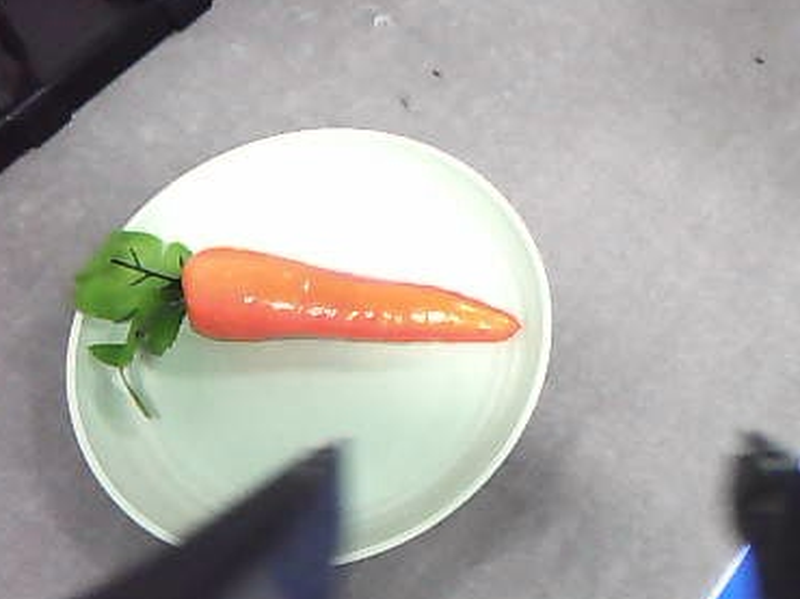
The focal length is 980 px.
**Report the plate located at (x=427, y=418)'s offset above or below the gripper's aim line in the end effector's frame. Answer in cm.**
13.2 centimeters down

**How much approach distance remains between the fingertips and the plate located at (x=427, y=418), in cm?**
~25.1 centimeters

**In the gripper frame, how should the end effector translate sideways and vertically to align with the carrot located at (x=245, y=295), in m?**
0.122 meters to the left / 0.081 meters down

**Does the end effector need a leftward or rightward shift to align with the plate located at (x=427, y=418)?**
left

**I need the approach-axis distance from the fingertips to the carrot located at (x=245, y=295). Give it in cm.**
~26.2 centimeters

